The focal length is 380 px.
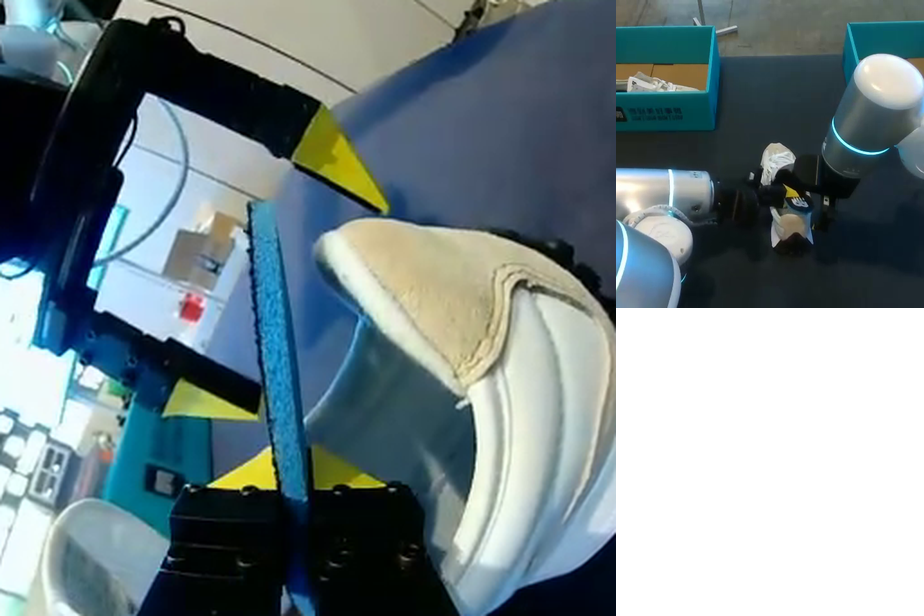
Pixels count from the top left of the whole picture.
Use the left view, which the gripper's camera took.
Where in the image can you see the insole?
(274, 330)

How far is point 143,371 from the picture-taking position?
13.5 centimetres

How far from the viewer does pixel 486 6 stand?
1.698 meters

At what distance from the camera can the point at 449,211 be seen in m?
0.253

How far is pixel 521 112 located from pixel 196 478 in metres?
0.549

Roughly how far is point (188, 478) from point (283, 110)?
1.626ft

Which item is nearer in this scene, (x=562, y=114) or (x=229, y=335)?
(x=562, y=114)

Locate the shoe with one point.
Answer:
(518, 384)

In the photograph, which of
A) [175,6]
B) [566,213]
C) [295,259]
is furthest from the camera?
[175,6]

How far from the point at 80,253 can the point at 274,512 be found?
0.390 ft

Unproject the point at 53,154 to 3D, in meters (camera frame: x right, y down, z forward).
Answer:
(-0.083, -0.050, 0.097)

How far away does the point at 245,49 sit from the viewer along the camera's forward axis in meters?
1.674

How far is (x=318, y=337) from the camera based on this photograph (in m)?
0.375

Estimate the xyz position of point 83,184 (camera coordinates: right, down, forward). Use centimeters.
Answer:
(-7.8, -4.3, 11.1)

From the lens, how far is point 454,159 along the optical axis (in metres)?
0.267

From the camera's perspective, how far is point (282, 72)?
5.840 ft

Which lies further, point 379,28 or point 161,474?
point 379,28

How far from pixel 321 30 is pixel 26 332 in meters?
2.110

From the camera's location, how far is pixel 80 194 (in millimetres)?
112
